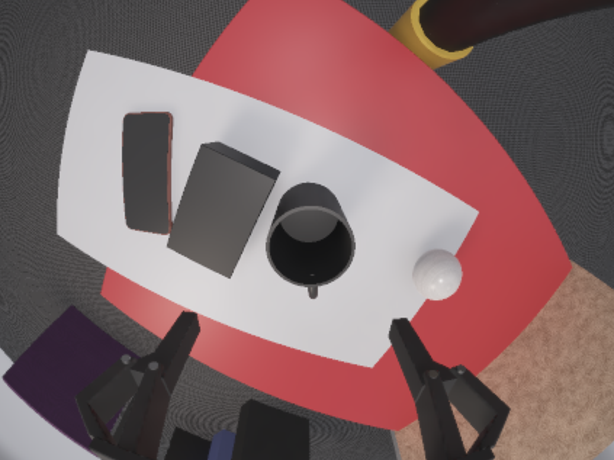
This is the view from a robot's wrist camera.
Quick one: fingertip distance to the mug? Use centimetres. Return JSON.
Answer:
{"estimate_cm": 19.2}
Before grasping the phone, what lateral and vertical alignment move is needed? Use centimetres. Return JSON. Use signs: + is left and down.
Answer:
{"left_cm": 19.0, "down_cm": -6.8}
wrist view, how much up or down to line the jaws with the box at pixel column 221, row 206? Use centimetres. Return JSON. Positive means down.
Answer:
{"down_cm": -3.4}
